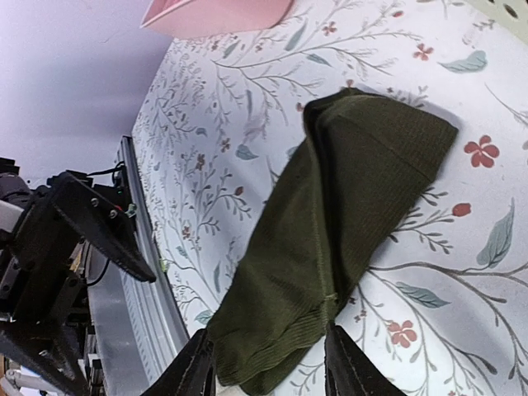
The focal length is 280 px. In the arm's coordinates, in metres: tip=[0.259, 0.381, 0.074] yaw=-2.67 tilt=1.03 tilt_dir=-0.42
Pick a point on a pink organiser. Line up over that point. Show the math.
Pink organiser: at (252, 14)
Spot straight below the gripper: (359, 314)
Offset right in the image ≈ -0.047 m
Offset up in the image ≈ 0.242 m
Image right, in the arm's axes = (cos(yaw), sin(yaw)) = (cos(-2.67), sin(-2.67)) = (-0.891, -0.454)
Image up, in the arm's axes = (-sin(yaw), cos(yaw)) = (0.454, -0.891)
Move = offset right × image right + offset up × image up = -0.047 × (-0.891, -0.454) + 0.242 × (0.454, -0.891) = (0.152, -0.194) m
Target = tip + move = (0.259, 0.381) + (0.152, -0.194) = (0.411, 0.187) m
Length of the move = √(0.152² + (-0.194)²) = 0.246 m
Lined up before the move (within 0.02 m)? 0.246 ≥ 0.02, so no
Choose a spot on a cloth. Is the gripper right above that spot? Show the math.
Cloth: at (373, 150)
Spot straight below the gripper: (359, 314)
Offset right in the image ≈ 0.024 m
Offset up in the image ≈ 0.083 m
Image right, in the arm's axes = (cos(yaw), sin(yaw)) = (cos(-2.67), sin(-2.67)) = (-0.891, -0.454)
Image up, in the arm's axes = (-sin(yaw), cos(yaw)) = (0.454, -0.891)
Move = offset right × image right + offset up × image up = 0.024 × (-0.891, -0.454) + 0.083 × (0.454, -0.891) = (0.016, -0.085) m
Target = tip + move = (0.259, 0.381) + (0.016, -0.085) = (0.275, 0.296) m
Length of the move = √(0.016² + (-0.085)²) = 0.086 m
Lined up (within 0.02 m)? 0.086 ≥ 0.02, so no
